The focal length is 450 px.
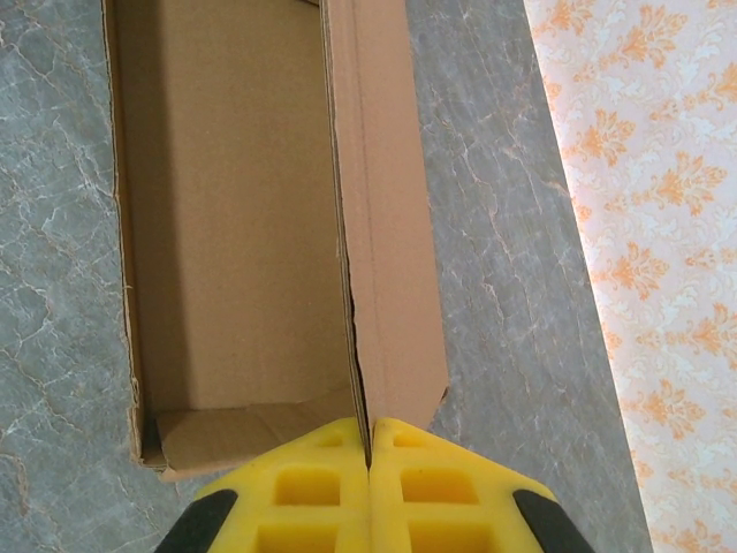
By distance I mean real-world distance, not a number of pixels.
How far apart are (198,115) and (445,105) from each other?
0.712 ft

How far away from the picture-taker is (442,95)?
1.284 ft

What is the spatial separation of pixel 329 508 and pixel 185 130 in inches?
9.72

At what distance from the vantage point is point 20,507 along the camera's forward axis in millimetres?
200

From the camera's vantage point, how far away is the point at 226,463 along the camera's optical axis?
202 millimetres

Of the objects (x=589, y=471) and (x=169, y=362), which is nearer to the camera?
(x=169, y=362)

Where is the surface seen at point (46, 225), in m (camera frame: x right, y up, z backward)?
(-0.162, 0.024, -0.221)

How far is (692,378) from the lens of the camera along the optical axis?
1.414 ft

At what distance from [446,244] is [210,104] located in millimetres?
201

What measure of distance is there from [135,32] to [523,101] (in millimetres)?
354

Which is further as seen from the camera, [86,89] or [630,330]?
[630,330]

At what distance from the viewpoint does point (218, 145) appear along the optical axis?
0.263 m

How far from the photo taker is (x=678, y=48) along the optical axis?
15.81 inches

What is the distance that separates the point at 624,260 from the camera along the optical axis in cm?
46.6

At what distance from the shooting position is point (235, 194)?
26.4cm

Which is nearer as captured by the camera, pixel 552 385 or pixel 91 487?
pixel 91 487

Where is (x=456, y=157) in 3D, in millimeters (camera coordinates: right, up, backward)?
(72, 100, -389)

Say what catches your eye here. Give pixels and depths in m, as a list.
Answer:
- paper box (230,207): 0.262 m
